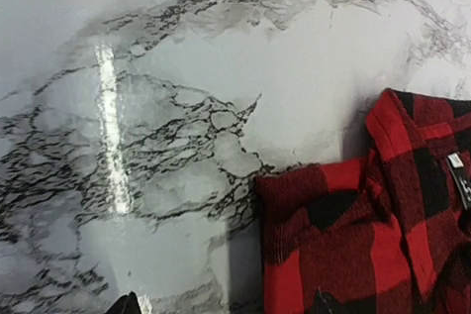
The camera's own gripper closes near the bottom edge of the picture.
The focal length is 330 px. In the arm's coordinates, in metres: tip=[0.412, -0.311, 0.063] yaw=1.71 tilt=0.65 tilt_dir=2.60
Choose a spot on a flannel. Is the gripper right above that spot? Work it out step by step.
Flannel: pixel (373, 230)
Where the gripper would land: (178, 267)
Gap right in the picture ≈ 0.082 m
Gap up in the picture ≈ 0.013 m
Picture right, in the arm's axes = (cos(yaw), sin(yaw)) = (cos(1.71), sin(1.71)) = (-0.139, 0.990)
Picture up, in the arm's axes = (-sin(yaw), cos(yaw)) = (-0.990, -0.139)
Move = gap right × picture right + gap up × picture up = 0.082 × (-0.139, 0.990) + 0.013 × (-0.990, -0.139) = (-0.024, 0.079) m
New position = tip + move = (0.412, -0.311) + (-0.024, 0.079) = (0.388, -0.232) m
Distance to move = √((-0.024)² + 0.079²) = 0.083 m
Lined up (within 0.02 m)? 0.083 ≥ 0.02, so no
